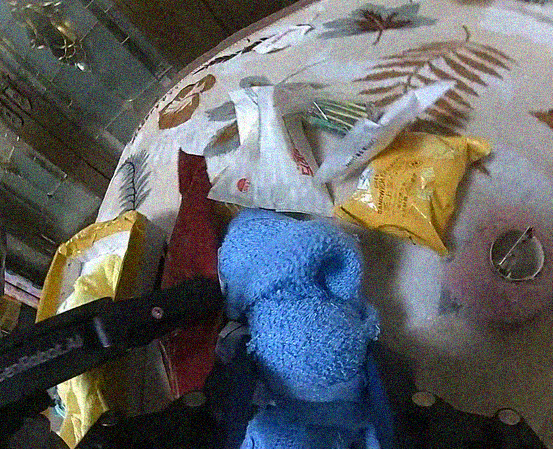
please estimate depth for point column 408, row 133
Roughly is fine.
15 cm

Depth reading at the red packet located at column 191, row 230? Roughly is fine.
16 cm

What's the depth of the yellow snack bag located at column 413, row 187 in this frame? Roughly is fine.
12 cm

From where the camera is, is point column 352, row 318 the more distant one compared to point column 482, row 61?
No

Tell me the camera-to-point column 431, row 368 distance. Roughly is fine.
10 cm

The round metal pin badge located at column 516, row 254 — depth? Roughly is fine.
8 cm

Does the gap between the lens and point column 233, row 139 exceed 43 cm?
No

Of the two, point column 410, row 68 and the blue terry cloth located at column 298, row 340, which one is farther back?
Point column 410, row 68

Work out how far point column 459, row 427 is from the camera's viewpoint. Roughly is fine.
5 cm

